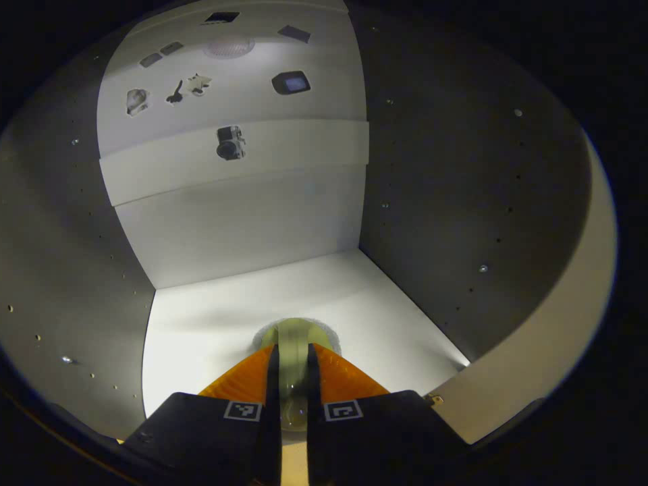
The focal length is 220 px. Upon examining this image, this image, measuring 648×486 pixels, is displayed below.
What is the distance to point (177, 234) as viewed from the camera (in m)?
0.237

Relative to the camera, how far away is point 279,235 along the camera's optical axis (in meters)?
0.309

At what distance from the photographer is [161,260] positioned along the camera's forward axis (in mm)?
244

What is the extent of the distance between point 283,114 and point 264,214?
15.3cm

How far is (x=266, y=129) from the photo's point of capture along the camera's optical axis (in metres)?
0.219

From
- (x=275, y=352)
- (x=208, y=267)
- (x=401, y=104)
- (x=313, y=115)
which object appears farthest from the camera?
(x=208, y=267)

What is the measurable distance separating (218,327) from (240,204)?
17.8 cm

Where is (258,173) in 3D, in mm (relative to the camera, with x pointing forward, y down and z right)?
(245, -99, -79)

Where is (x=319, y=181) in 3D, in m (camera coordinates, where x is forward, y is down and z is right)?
(0.287, -0.096, -0.004)

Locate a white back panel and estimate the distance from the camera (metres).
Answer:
[239, 209], 0.260 metres

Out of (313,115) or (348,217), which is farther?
(348,217)

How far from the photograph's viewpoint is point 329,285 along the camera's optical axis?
0.301 meters

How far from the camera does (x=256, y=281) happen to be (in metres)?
0.304

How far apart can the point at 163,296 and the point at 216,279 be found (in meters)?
0.095

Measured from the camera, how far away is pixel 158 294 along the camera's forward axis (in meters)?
0.254

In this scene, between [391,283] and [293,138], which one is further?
[391,283]

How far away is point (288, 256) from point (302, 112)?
24.3 centimetres

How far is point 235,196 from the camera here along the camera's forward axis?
0.248m
